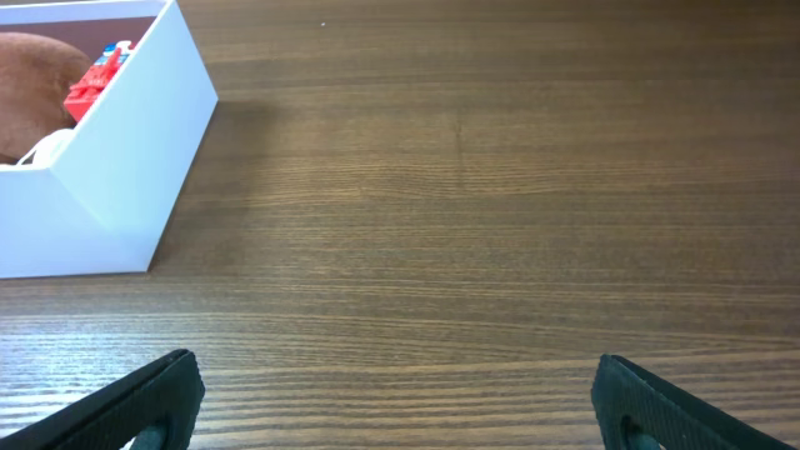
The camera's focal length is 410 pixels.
<question>Calculate the gripper-frame translation, excluding approach, that aligns the gripper with the plush at (43, 64). (Unit: centimetres) Answer in a sentence.</question>
<answer>Correction is 24.7 cm to the left and 5.6 cm up.</answer>
<question>How far past the fingertips, in the pointing direction, is the plush at (43, 64), in centimetres? Tell me briefly.</question>
<answer>Estimated 22.6 cm.</answer>
